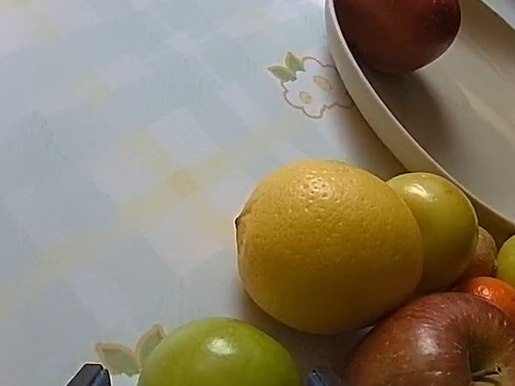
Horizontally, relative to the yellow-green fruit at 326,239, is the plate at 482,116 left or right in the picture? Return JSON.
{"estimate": "right"}
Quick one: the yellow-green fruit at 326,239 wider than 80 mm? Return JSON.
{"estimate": false}
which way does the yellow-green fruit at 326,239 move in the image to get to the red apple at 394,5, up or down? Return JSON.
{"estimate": "up"}
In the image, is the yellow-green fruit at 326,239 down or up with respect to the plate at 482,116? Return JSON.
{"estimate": "down"}
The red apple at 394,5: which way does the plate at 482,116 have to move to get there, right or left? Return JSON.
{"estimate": "left"}
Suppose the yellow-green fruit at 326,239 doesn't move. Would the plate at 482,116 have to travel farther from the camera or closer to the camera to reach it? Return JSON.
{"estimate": "closer"}
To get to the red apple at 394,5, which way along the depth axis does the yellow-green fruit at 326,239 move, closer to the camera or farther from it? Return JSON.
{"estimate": "farther"}
